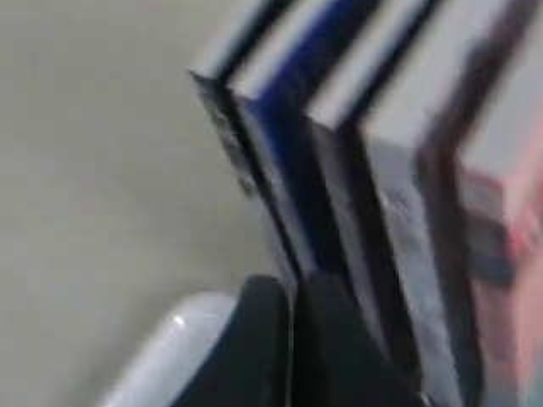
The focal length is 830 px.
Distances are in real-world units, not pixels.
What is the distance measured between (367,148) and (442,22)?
60 mm

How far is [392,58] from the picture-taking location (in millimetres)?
305

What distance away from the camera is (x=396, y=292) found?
38.1 cm

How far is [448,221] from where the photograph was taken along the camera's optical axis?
32.0 cm

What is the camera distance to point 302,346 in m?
0.100

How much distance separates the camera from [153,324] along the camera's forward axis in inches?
20.79

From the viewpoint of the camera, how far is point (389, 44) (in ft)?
1.000

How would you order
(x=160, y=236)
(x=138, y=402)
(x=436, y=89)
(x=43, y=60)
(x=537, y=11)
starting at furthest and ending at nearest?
(x=43, y=60) → (x=160, y=236) → (x=138, y=402) → (x=537, y=11) → (x=436, y=89)

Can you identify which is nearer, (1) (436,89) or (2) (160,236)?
(1) (436,89)

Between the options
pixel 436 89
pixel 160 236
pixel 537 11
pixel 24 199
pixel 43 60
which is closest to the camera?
pixel 436 89

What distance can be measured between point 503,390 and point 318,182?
124 millimetres

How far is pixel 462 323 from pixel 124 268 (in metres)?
0.262

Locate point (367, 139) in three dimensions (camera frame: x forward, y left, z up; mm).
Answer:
(289, -33, 22)

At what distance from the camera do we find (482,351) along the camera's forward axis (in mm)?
369

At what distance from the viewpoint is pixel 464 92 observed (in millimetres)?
297

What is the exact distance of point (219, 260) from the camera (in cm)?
54.5

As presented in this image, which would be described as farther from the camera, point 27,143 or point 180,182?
point 27,143

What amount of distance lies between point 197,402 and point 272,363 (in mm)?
11

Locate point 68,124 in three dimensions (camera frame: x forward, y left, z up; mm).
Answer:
(671, 162, 63)

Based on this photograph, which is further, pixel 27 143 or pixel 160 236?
pixel 27 143

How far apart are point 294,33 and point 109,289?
280 millimetres

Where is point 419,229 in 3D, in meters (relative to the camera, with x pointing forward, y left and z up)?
(0.319, -0.056, -0.010)

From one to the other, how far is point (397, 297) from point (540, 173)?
0.117m
